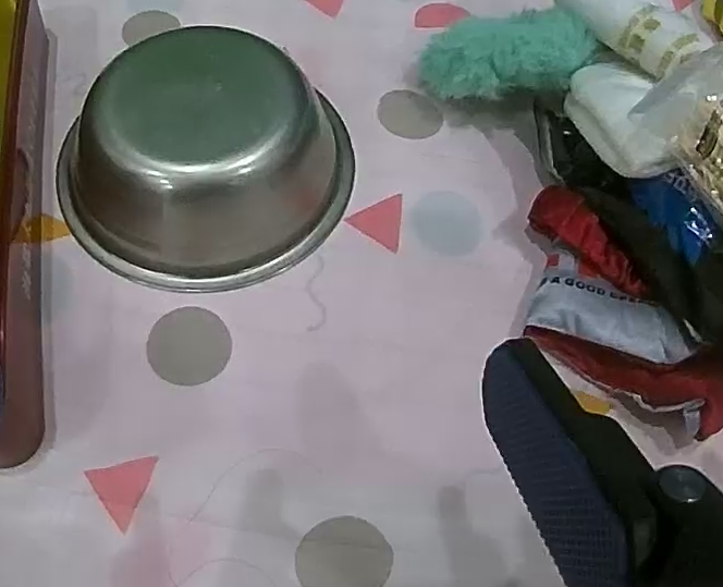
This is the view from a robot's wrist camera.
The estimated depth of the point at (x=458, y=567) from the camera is 21.6 cm.
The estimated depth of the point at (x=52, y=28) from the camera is 31.1 cm.
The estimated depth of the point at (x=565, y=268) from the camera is 25.9 cm.
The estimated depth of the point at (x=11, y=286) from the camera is 20.0 cm.
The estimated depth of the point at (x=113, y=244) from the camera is 25.2 cm.
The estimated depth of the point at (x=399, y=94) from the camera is 31.2 cm.
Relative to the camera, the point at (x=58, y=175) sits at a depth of 26.9 cm.
